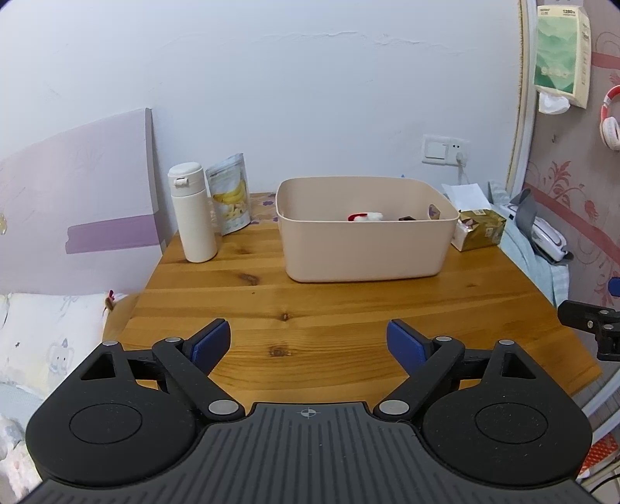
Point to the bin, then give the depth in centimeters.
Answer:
[364, 248], 41.5 centimeters

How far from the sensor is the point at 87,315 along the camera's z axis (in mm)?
698

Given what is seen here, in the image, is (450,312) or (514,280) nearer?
(450,312)

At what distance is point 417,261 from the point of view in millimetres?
439

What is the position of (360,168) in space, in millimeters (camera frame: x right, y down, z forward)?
(152, -250, 812)

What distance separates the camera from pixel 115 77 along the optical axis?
1.852ft

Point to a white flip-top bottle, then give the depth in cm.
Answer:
(193,212), 46.5 cm

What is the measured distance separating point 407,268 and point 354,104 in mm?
508

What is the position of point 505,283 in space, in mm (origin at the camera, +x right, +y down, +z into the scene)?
(370, 55, 453)

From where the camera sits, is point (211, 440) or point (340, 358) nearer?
point (211, 440)

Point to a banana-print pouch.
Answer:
(229, 194)

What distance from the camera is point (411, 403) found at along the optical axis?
0.06 m

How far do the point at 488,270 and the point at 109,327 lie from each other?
34.19 inches

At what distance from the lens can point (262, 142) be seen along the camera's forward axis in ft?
2.43

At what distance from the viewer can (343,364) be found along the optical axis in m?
0.34

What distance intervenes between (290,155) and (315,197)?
26.1cm

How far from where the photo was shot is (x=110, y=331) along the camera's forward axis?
568mm

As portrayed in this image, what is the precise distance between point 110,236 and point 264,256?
528 mm

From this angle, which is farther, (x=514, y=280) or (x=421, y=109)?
(x=421, y=109)

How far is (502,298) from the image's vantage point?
419mm
